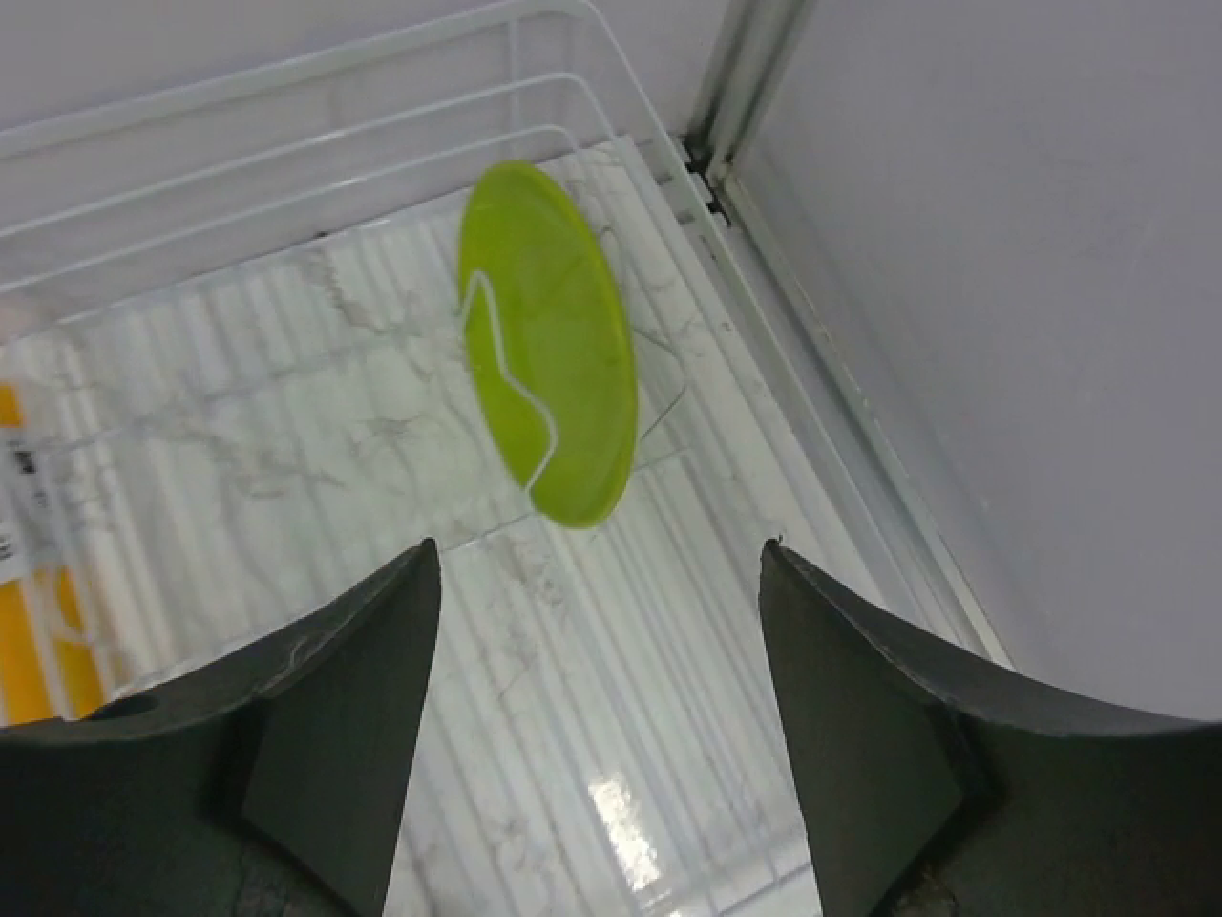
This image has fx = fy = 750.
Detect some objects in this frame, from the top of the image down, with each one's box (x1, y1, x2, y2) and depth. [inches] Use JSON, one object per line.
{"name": "white wire rack", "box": [0, 0, 876, 917], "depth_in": 14.6}
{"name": "green plastic cutting board", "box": [458, 162, 638, 527], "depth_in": 11.5}
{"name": "orange package", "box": [0, 384, 105, 724], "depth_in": 12.1}

